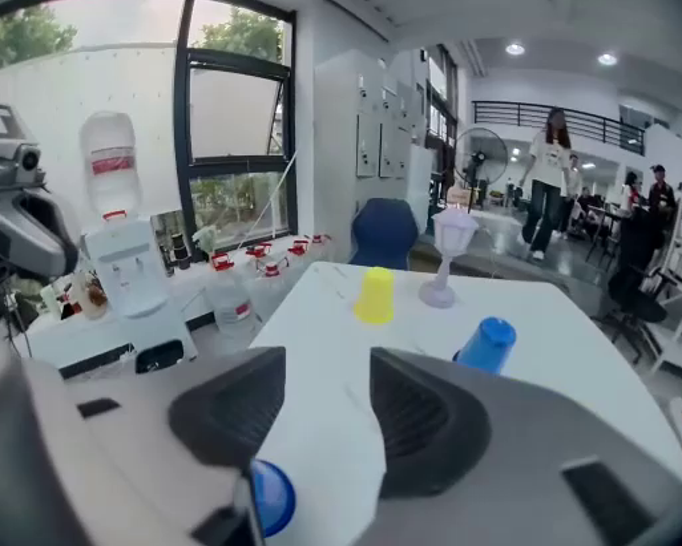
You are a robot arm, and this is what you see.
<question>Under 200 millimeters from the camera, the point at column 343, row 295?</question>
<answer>No</answer>
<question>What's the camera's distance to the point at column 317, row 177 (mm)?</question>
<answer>Around 1491 millimeters.</answer>
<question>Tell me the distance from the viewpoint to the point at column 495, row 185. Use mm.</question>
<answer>Its depth is about 4311 millimeters.</answer>
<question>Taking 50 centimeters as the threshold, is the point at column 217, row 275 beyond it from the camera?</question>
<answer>Yes</answer>
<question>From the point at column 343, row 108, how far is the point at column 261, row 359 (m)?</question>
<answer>~1.528 meters</answer>
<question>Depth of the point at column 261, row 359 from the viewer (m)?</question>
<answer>It's about 0.092 meters away.</answer>
